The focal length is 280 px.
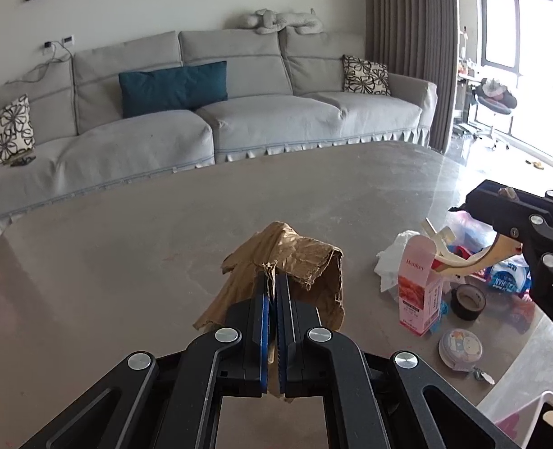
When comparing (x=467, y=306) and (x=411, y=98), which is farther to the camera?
(x=411, y=98)

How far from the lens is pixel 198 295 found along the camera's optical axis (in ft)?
1.100

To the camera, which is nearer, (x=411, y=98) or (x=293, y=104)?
(x=293, y=104)

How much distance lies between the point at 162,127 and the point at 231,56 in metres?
0.874

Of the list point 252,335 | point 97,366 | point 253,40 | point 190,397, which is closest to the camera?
point 190,397

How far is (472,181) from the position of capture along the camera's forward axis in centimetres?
61.5

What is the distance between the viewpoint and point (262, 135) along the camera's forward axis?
1.321m

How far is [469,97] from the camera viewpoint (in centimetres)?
276.3

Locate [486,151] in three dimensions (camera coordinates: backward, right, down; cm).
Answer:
(-224.8, 223.5, -74.3)

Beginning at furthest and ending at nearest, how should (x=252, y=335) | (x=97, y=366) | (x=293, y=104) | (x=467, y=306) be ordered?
(x=293, y=104), (x=467, y=306), (x=97, y=366), (x=252, y=335)

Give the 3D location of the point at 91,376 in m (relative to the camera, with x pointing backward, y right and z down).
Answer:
(-0.221, -0.202, 0.170)

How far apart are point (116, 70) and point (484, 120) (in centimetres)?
426.5

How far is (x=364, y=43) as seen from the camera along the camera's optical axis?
7.156 ft

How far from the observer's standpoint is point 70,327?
0.887 ft

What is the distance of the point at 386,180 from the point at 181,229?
45.3 centimetres

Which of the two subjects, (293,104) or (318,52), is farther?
(318,52)

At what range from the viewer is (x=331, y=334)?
0.259 ft

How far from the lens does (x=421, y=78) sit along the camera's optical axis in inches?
74.41

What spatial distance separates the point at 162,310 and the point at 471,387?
1.222 ft

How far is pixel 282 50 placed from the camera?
5.841 feet

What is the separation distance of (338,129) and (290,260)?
150.4 centimetres

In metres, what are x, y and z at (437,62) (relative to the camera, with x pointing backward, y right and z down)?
(-1.695, 1.326, -1.303)

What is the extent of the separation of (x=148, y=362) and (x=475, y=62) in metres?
4.391
